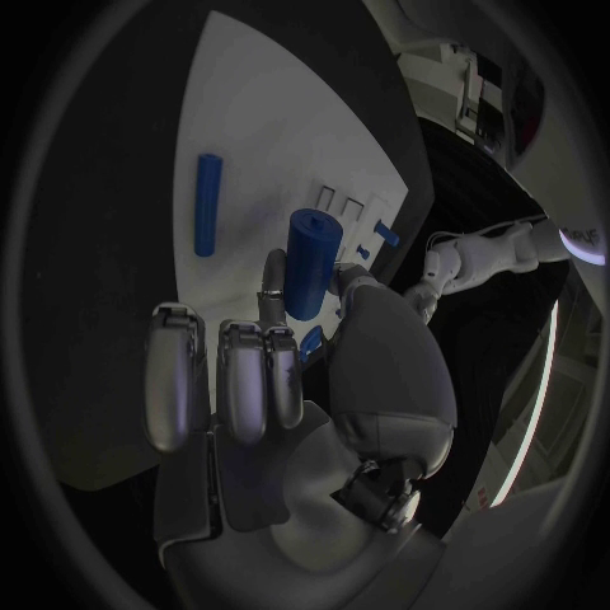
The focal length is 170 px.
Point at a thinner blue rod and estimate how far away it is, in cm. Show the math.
Position in the image: (206, 205)
Endpoints: (201, 257), (210, 154)
Apparent size = √((210 − 201)² + (257 − 154)²) = 103 px
Physical size ≈ 5.2 cm
Depth = focal length × physical size ÷ apparent size = 170 × 5.2 ÷ 103 = 8.6 cm
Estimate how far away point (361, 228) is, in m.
0.24
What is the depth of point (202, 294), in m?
0.13
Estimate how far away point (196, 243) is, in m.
0.10
